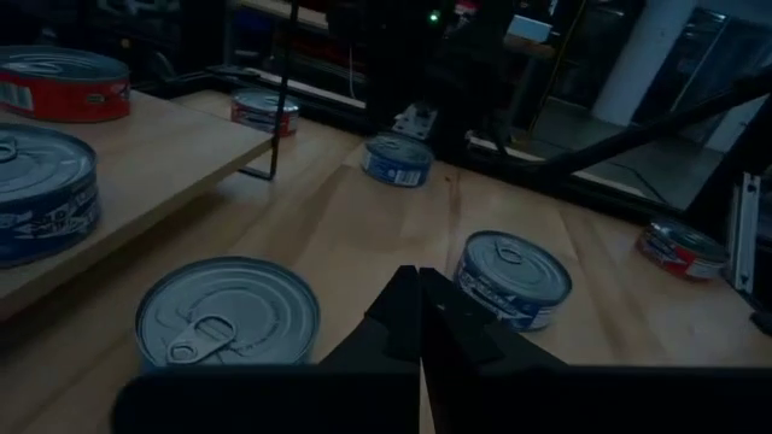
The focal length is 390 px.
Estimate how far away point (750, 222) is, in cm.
46.7
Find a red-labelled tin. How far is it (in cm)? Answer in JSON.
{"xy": [65, 84], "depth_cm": 27.5}
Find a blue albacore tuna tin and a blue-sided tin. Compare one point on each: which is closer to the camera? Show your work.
Blue albacore tuna tin: pixel (513, 277), depth ≈ 28.3 cm
Blue-sided tin: pixel (50, 193), depth ≈ 16.8 cm
Depths: 16.8 < 28.3
Answer: blue-sided tin
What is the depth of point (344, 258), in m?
0.307
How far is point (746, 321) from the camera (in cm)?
38.2
